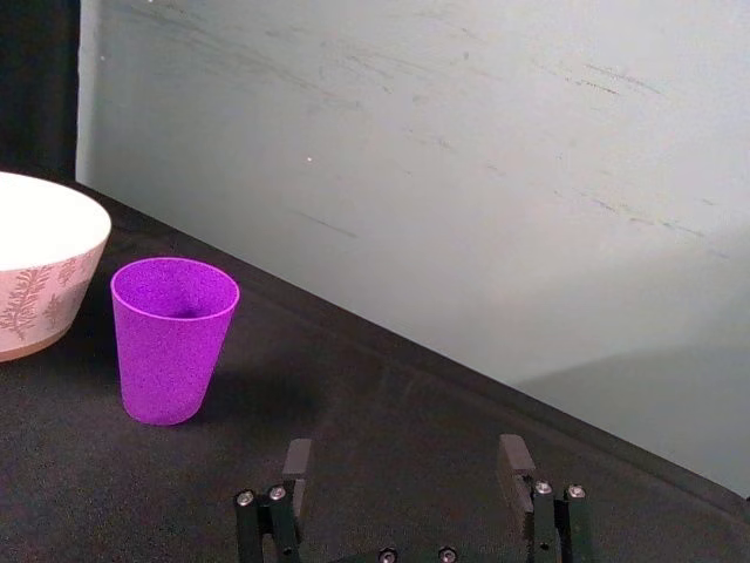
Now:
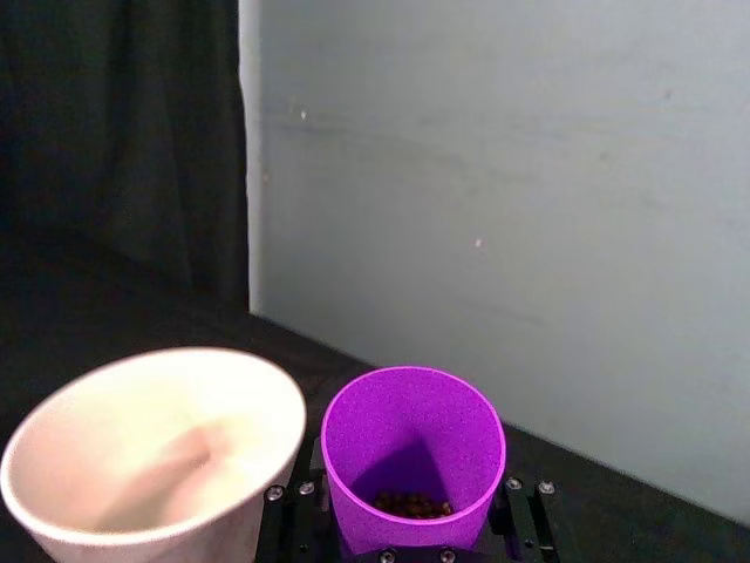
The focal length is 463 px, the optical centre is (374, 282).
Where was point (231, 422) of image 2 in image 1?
[42, 244]
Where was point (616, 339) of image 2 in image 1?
[409, 254]
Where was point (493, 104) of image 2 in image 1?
[334, 32]
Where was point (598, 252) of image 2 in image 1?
[402, 180]
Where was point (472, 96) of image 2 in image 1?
[317, 20]
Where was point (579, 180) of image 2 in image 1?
[395, 115]
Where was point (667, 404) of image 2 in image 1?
[439, 308]
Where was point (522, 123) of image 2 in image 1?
[355, 55]
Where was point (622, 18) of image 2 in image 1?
out of view
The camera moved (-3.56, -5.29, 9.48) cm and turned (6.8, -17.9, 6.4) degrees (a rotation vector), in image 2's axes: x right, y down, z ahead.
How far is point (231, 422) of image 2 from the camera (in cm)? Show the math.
In image 1: (42, 244)
Lens distortion: small
Corrected for the turn = (42, 244) rotated by (-6.8, 17.9, -6.4) degrees = (226, 325)
Shift in y = 325 - 422 = -97 px
Pixels from centre = 325 - 282 = 43 px
Depth = (focal length · move down - pixels from centre · move ahead) / shift = (463 · (-5.29) - 43 · 9.48) / (-97) = (-2449.27 - 407.64) / (-97) = -2856.91 / (-97) = 29.5 cm
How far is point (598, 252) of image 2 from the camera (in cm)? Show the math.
In image 1: (402, 180)
Lens distortion: small
Corrected for the turn = (402, 180) rotated by (-6.8, 17.9, -6.4) degrees = (543, 221)
Shift in x = 543 - 598 = -55 px
Pixels from centre = 543 - 374 = 169 px
Depth = (focal length · move right - pixels from centre · move ahead) / shift = (463 · (-3.56) - 169 · 9.48) / (-55) = (-1648.28 - 1602.12) / (-55) = -3250.4 / (-55) = 59.1 cm
